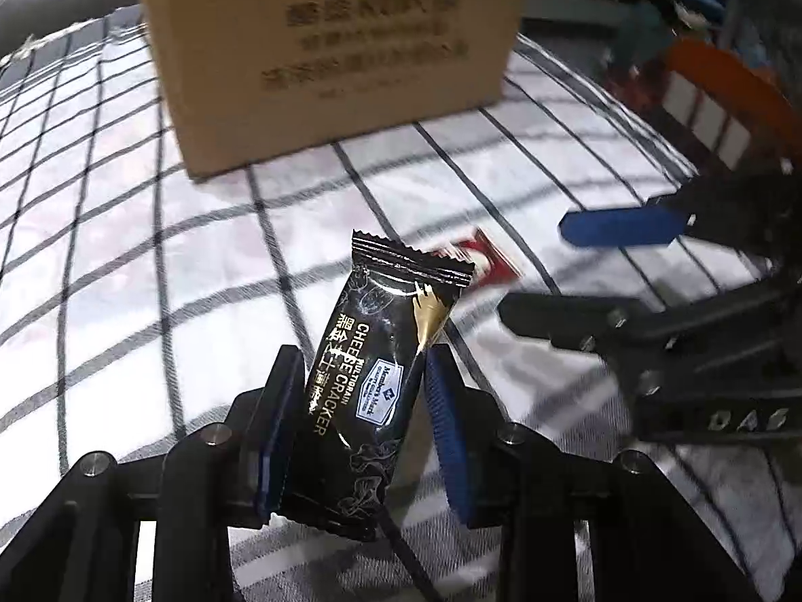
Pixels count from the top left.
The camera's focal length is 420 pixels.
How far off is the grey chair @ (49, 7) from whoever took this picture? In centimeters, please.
Depth: 46.3 centimeters.
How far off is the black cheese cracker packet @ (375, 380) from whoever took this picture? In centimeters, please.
Depth: 11.5 centimeters.
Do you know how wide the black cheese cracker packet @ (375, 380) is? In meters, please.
Approximately 0.031 meters.
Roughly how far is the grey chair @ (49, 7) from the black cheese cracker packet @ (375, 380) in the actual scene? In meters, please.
That's roughly 0.779 meters.
